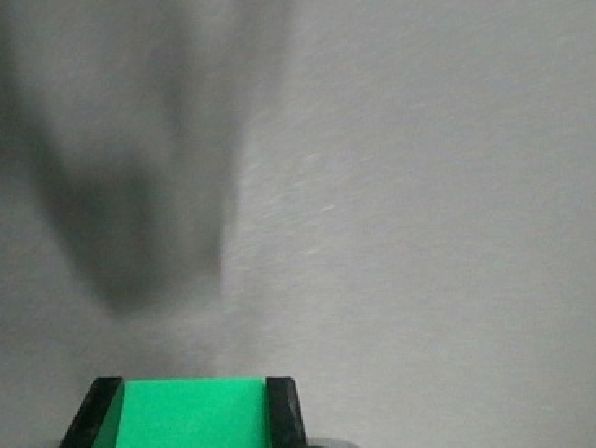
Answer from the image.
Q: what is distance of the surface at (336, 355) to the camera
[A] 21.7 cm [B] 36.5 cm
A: [A] 21.7 cm
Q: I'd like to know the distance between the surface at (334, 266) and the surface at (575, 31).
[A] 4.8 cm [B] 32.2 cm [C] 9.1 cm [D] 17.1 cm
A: [C] 9.1 cm
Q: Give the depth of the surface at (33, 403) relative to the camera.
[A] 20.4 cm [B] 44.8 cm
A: [A] 20.4 cm
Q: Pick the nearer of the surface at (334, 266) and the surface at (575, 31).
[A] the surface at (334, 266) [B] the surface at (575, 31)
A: [B] the surface at (575, 31)
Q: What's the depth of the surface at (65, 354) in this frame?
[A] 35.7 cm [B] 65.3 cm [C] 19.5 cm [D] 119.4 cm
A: [C] 19.5 cm
